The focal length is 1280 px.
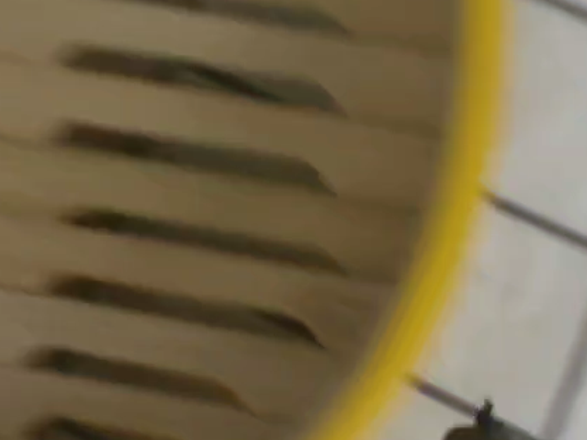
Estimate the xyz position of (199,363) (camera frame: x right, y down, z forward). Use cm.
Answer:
(-1.8, 2.7, 24.0)

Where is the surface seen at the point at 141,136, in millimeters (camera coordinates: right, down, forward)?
(-29, -16, 242)

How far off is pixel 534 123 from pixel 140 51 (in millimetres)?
83

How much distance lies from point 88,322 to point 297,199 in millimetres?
46

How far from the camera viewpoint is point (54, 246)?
0.792 ft

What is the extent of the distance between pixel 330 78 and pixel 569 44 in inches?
2.28

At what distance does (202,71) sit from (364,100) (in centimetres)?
3.1

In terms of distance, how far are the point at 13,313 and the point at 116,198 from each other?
3.0cm

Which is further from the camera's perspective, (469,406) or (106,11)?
(469,406)

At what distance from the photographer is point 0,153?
0.241 m

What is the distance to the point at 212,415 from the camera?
0.240 metres

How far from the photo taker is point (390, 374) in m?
0.210

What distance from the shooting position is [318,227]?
23.8cm

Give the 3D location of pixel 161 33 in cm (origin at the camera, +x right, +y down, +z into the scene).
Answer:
(-2.5, -3.5, 23.7)

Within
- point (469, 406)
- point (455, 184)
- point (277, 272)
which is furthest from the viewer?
point (469, 406)

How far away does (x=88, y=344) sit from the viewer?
0.790 feet

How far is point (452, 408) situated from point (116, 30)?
0.342 feet

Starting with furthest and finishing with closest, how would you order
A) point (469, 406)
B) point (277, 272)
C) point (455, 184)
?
point (469, 406), point (277, 272), point (455, 184)

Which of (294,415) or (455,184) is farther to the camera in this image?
(294,415)

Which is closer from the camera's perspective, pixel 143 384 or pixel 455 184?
pixel 455 184

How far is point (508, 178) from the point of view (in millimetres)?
267

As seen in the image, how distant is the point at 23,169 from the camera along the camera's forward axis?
0.241 m

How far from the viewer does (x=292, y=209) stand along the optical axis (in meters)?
0.237
